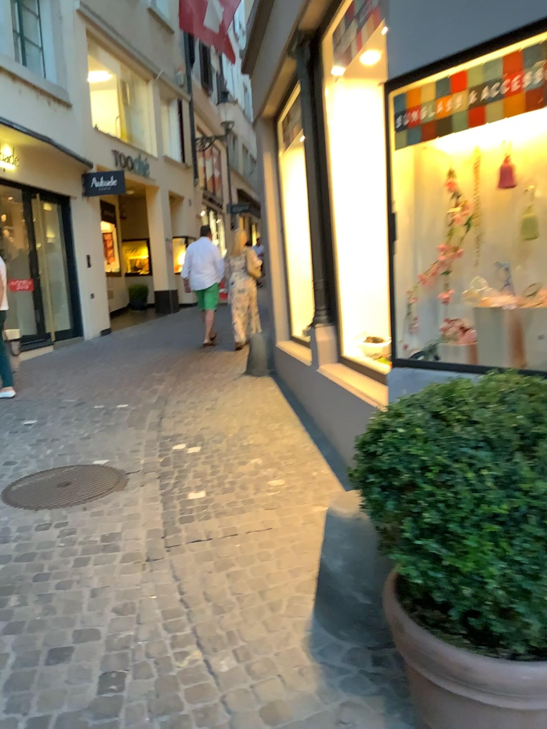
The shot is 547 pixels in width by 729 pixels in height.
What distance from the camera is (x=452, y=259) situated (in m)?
2.10

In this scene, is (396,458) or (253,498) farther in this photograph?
(253,498)

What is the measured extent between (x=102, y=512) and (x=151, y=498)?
0.29 meters

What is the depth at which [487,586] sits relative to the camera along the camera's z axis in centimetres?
115

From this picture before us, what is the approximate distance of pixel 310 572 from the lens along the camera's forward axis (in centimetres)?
256

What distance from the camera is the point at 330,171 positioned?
4.25 meters

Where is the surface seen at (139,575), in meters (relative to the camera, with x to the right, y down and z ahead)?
(-0.57, 0.94, 2.61)

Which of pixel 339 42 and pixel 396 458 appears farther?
pixel 339 42

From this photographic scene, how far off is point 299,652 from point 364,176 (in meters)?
3.21

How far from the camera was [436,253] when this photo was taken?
2148 millimetres

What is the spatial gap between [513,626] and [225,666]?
1117mm

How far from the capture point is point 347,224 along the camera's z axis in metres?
4.44

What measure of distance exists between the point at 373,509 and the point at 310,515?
1816 millimetres

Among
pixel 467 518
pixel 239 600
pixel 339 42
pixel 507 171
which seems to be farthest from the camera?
pixel 339 42

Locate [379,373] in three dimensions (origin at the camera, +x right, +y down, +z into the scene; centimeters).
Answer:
(63, 10, 360)

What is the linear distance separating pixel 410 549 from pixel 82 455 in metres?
3.38

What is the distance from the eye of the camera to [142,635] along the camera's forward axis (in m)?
2.19

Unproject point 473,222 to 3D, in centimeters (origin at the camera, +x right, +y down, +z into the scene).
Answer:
(67, -45, 202)

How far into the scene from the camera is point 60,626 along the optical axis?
2.26 meters

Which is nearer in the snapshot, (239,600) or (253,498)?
(239,600)

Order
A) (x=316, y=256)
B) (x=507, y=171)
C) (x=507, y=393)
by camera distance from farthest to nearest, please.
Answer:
1. (x=316, y=256)
2. (x=507, y=171)
3. (x=507, y=393)

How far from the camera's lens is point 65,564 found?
8.94 feet

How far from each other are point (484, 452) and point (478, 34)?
128 cm
